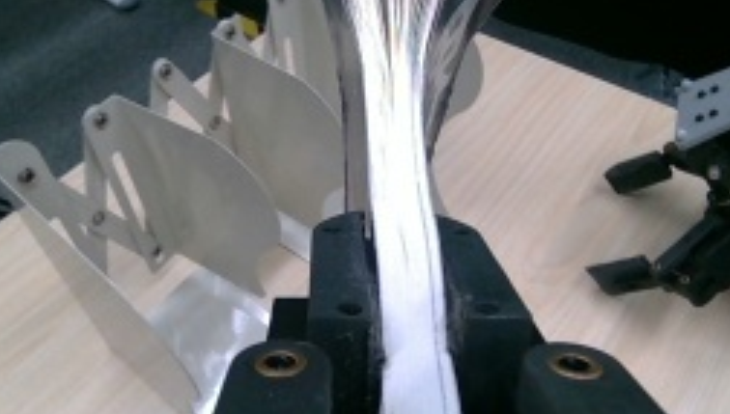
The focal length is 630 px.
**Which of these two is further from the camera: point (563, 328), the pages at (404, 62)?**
Point (563, 328)

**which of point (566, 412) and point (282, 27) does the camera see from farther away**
Point (282, 27)

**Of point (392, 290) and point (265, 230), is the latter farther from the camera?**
Yes

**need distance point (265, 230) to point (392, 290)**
0.249 metres

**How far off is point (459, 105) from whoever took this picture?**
0.376 metres

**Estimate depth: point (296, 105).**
0.351 metres

